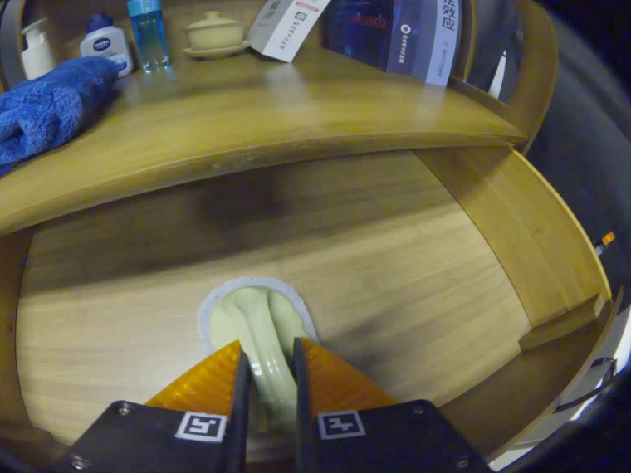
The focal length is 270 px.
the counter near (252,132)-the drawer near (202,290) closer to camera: counter
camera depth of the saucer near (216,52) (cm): 23
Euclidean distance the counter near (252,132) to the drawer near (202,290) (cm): 12
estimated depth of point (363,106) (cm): 16
